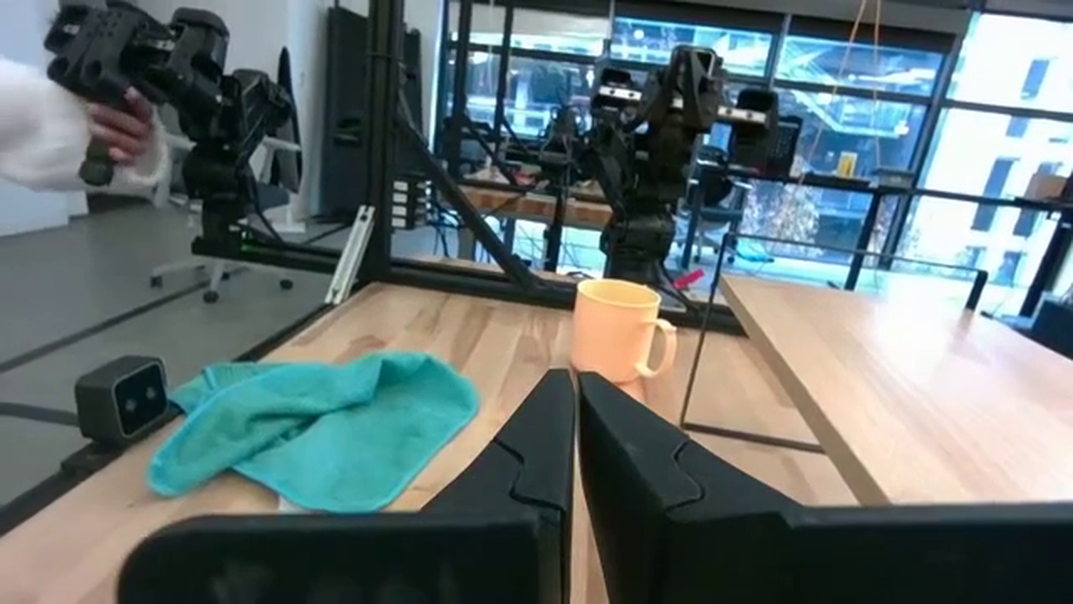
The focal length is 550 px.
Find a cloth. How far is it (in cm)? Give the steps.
Position in the image: (329, 430)
Edge pixels: (162, 447), (465, 425)
Size in the image = √((465 − 162)² + (447 − 425)²) = 304 px
Real size ≈ 20.8 cm
Depth = focal length × real size / size in the image = 550 × 20.8 / 304 = 37.6 cm
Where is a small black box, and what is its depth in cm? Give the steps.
Position in the image: (121, 393)
Edge pixels: (117, 359), (127, 444)
Size in the image = √((127 − 117)² + (444 − 359)²) = 86 px
Real size ≈ 5.8 cm
Depth = focal length × real size / size in the image = 550 × 5.8 / 86 = 37.1 cm
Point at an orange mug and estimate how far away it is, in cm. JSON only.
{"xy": [616, 309], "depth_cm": 53.5}
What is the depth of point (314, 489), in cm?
34.9
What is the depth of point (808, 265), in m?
4.41
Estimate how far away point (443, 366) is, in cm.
49.7
